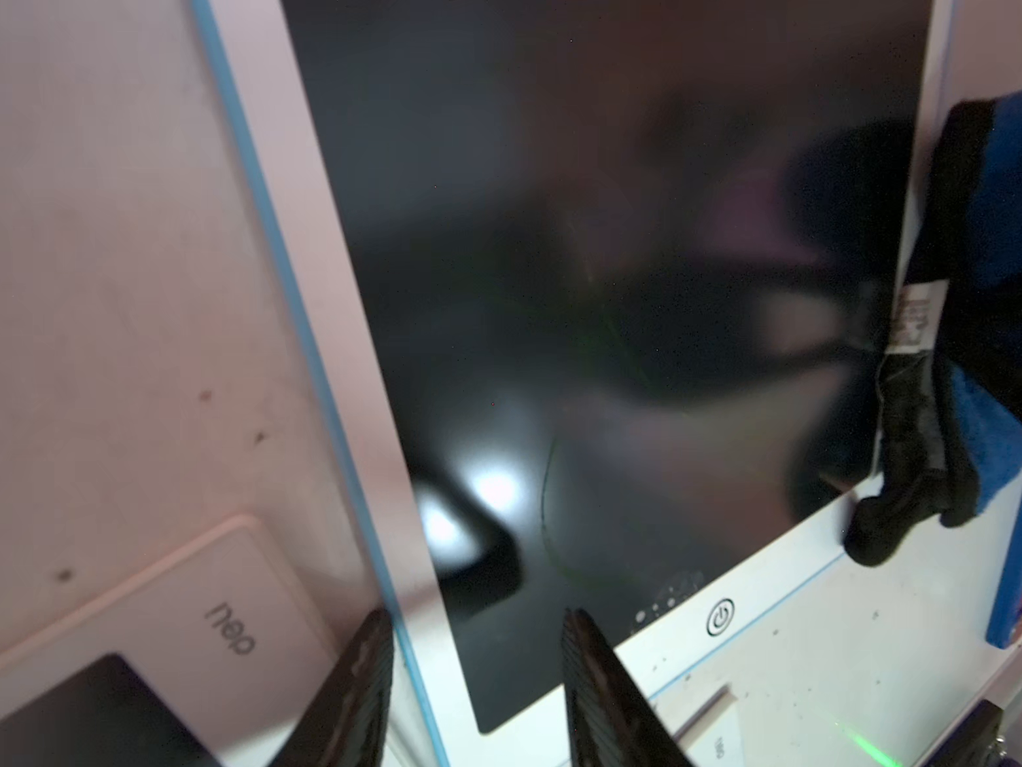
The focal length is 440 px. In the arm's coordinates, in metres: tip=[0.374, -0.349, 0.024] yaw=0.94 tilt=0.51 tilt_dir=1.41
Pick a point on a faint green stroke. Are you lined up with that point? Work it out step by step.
Faint green stroke: at (544, 521)
Spot straight below the gripper: (462, 618)
Gap right in the image ≈ 0.022 m
Gap up in the image ≈ 0.017 m
Image right, in the arm's axes = (cos(yaw), sin(yaw)) = (cos(0.94), sin(0.94)) = (0.590, 0.808)
Image up, in the arm's axes = (-sin(yaw), cos(yaw)) = (-0.808, 0.590)
Move = gap right × image right + gap up × image up = 0.022 × (0.590, 0.808) + 0.017 × (-0.808, 0.590) = (-0.001, 0.028) m
Target = tip + move = (0.374, -0.349) + (-0.001, 0.028) = (0.373, -0.321) m
Distance to move = √((-0.001)² + 0.028²) = 0.028 m
Lined up (within 0.02 m)? 0.028 ≥ 0.02, so no
